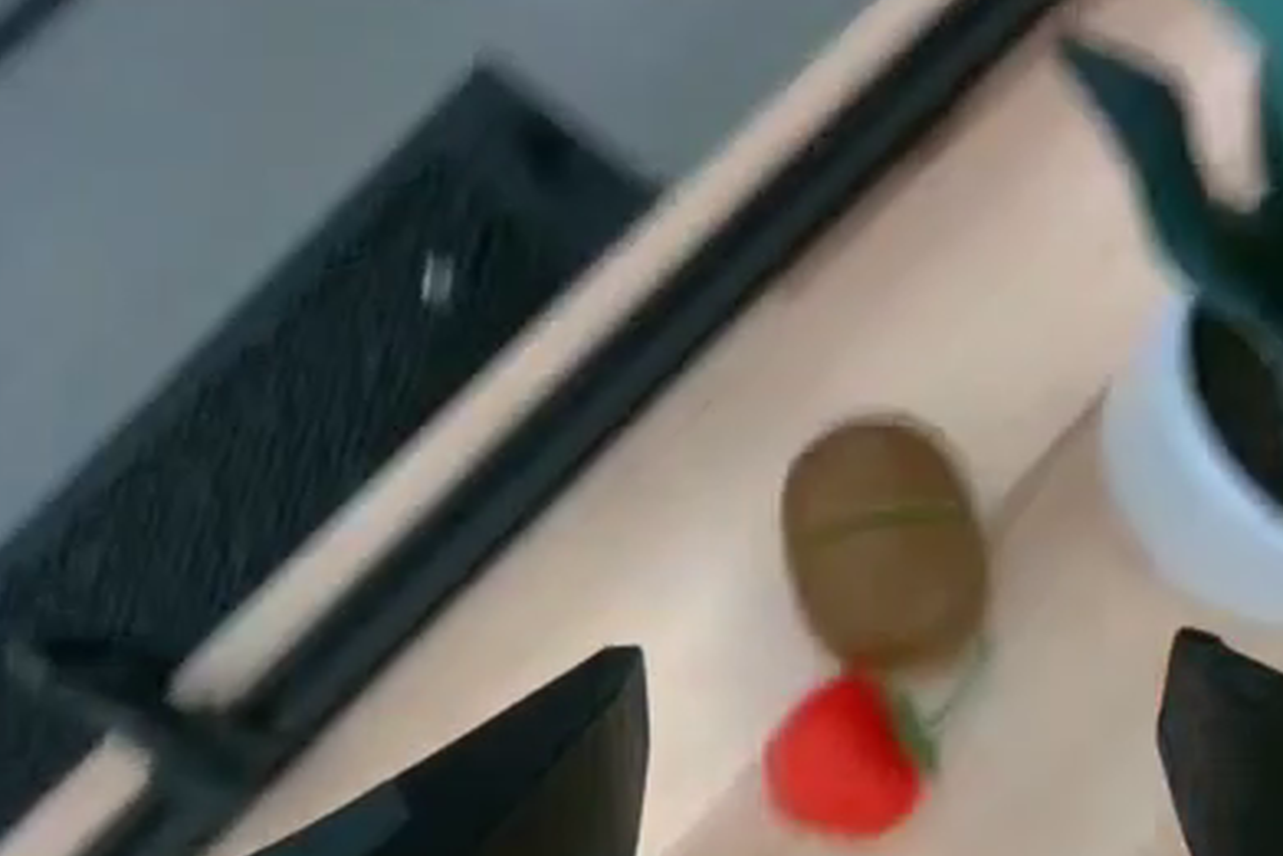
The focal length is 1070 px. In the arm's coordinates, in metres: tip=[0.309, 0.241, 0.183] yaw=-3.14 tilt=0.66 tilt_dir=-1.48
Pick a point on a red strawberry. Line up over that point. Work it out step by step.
Red strawberry: at (851, 762)
Where the gripper would land: (886, 778)
Gap right in the picture ≈ -0.008 m
Gap up in the picture ≈ 0.003 m
Picture right, in the arm's axes = (cos(yaw), sin(yaw)) = (cos(-3.14), sin(-3.14)) = (-1.000, -0.002)
Picture up, in the arm's axes = (-sin(yaw), cos(yaw)) = (0.002, -1.000)
Move = gap right × picture right + gap up × picture up = -0.008 × (-1.000, -0.002) + 0.003 × (0.002, -1.000) = (0.008, -0.003) m
Target = tip + move = (0.309, 0.241) + (0.008, -0.003) = (0.317, 0.238) m
Length of the move = √(0.008² + (-0.003)²) = 0.009 m
Lined up before the move (within 0.02 m)? 0.009 < 0.02, so yes
